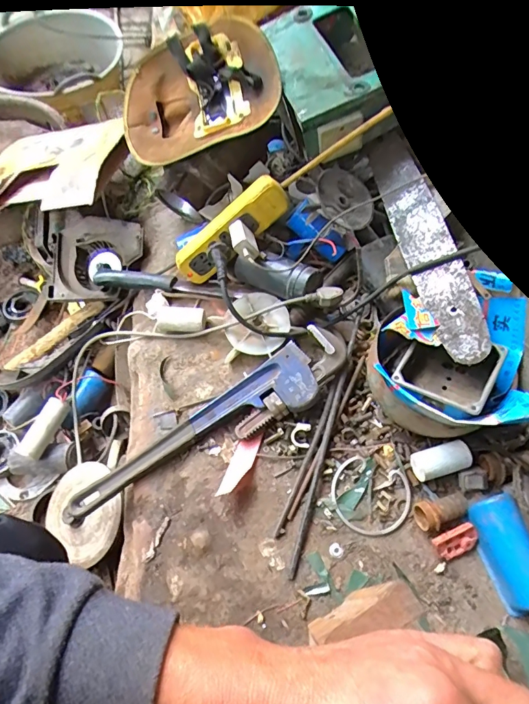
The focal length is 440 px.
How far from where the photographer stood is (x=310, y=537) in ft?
1.756

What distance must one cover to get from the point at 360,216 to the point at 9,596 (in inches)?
23.70

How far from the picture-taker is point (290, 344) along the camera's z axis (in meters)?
0.606

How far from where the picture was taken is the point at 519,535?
478 mm

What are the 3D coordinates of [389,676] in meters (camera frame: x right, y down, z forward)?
(0.055, 0.144, 0.196)

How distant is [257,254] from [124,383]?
0.356 metres

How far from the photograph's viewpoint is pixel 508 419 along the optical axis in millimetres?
473

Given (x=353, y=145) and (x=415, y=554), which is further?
(x=353, y=145)

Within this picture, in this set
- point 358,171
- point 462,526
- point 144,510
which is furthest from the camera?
point 358,171

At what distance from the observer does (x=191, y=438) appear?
59.7 centimetres

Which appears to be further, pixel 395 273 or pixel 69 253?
pixel 69 253

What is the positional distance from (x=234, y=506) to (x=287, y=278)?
31.4 cm

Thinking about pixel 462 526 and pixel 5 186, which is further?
pixel 5 186

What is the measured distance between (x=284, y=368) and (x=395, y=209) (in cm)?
28.9

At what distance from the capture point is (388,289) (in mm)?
615

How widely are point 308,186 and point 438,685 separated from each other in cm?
59.1

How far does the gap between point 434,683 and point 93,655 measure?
0.153 meters

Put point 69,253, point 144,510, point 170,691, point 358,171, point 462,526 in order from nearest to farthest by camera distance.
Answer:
point 170,691 → point 462,526 → point 144,510 → point 358,171 → point 69,253

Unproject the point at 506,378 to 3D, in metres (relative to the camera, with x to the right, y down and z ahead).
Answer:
(0.303, 0.033, 0.554)

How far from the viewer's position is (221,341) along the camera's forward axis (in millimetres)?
661

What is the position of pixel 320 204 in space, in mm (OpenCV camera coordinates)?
(80, -211, 629)

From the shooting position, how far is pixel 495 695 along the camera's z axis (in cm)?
20.4

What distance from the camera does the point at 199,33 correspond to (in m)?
0.610
